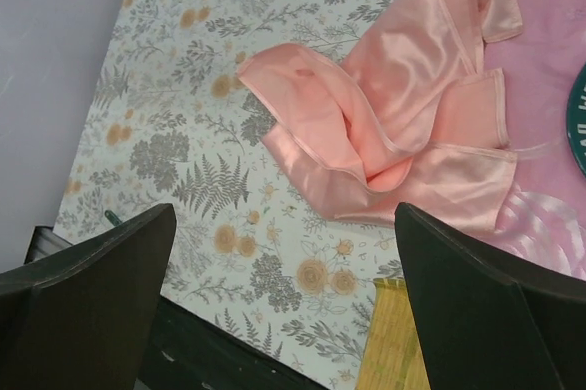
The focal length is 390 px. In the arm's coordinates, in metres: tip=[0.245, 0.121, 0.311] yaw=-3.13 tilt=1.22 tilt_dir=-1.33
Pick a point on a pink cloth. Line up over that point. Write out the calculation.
Pink cloth: pixel (397, 124)
Going straight down, the gripper lands at: (449, 250)
Gap right in the picture: about -0.041 m
Gap up in the picture: about 0.141 m
Picture right, in the arm's axes = (cos(yaw), sin(yaw)) = (cos(-3.13), sin(-3.13)) = (-1.000, -0.012)
Picture up, in the arm's axes = (-sin(yaw), cos(yaw)) = (0.012, -1.000)
Move = gap right * picture right + gap up * picture up = -0.041 * (-1.000, -0.012) + 0.141 * (0.012, -1.000) = (0.043, -0.141) m
Goal = tip + move = (0.245, 0.121) + (0.043, -0.141) = (0.288, -0.020) m
Distance to move = sqrt(0.043^2 + (-0.141)^2) = 0.147 m
Lined up already (within 0.02 m)? 0.147 >= 0.02, so no
